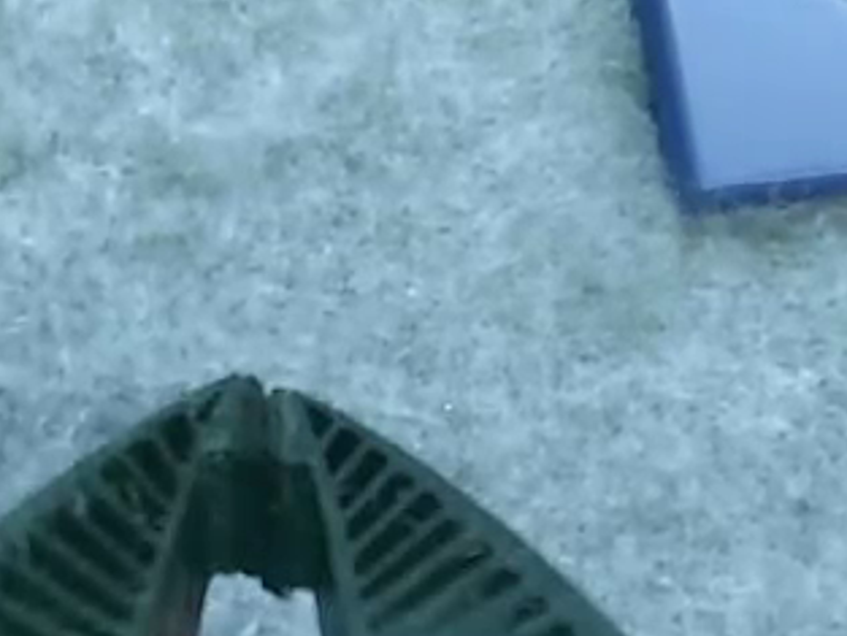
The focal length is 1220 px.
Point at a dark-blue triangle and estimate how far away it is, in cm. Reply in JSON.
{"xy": [772, 63], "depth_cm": 15.5}
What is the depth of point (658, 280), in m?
0.155
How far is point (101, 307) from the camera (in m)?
0.149
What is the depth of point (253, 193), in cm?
15.4
